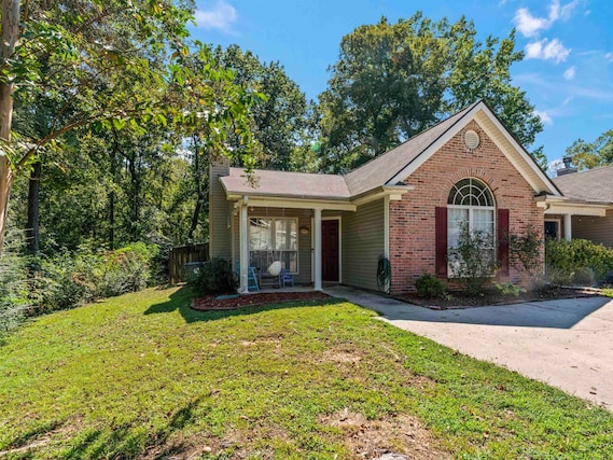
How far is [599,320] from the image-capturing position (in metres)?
6.48

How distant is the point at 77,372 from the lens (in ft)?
14.9

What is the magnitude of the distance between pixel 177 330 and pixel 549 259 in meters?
10.7

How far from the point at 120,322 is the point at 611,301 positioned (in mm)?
11943

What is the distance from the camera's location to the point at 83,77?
130 inches

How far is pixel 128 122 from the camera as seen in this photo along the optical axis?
276 cm

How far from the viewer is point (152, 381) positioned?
403cm

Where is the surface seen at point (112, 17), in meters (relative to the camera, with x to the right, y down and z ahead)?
(-3.14, -3.44, 5.30)

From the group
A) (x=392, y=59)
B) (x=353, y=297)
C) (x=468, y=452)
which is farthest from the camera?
(x=392, y=59)

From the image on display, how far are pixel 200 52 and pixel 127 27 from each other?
4.24 metres

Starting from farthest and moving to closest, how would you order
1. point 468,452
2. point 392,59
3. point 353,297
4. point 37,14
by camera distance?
1. point 392,59
2. point 353,297
3. point 37,14
4. point 468,452

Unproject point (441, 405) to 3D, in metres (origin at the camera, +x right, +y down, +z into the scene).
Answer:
(1.33, 1.74, 3.25)

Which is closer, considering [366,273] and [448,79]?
[366,273]

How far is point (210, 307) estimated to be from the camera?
8.03 meters

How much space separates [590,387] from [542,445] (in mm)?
1642

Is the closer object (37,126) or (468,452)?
(468,452)

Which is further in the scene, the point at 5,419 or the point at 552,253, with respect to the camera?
the point at 552,253

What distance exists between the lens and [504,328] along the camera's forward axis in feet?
19.7

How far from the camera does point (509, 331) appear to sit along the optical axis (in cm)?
582

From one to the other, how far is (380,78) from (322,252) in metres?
19.3

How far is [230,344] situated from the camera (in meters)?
5.29

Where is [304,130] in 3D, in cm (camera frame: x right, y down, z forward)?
(-18, -870, 2880)

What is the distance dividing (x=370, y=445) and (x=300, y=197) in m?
7.59
